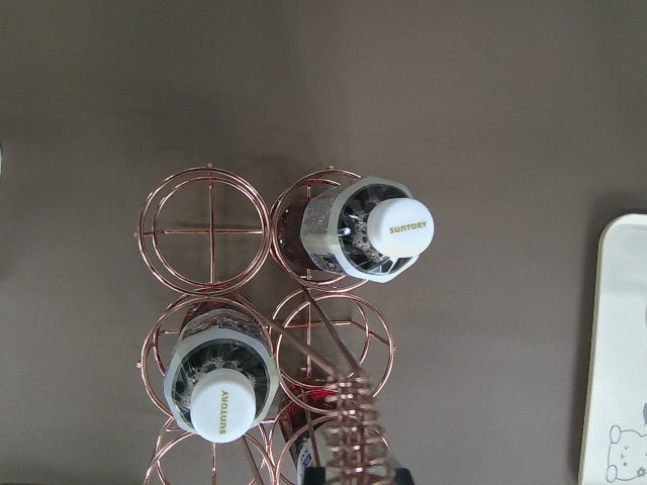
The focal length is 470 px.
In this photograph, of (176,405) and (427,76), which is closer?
(176,405)

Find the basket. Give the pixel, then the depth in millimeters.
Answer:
[211, 232], 434 millimeters

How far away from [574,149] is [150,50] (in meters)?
0.421

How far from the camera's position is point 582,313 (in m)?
0.478

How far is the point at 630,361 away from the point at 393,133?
33.8cm

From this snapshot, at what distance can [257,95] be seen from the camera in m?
0.439

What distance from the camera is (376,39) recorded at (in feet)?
1.473

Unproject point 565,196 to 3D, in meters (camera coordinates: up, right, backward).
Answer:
(0.049, 0.243, -0.473)

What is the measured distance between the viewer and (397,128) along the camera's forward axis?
17.85 inches

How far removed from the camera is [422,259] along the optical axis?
45.9 cm

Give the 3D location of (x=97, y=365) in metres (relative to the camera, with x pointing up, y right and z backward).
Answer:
(-0.110, -0.207, -0.430)

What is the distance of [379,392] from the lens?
45.8 centimetres

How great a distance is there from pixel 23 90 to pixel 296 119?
0.244 metres

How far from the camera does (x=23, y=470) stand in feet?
1.393

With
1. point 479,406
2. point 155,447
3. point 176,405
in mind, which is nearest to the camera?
point 176,405

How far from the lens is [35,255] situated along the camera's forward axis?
1.383 feet

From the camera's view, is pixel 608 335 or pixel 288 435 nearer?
pixel 288 435

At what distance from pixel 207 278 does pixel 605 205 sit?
40.3cm
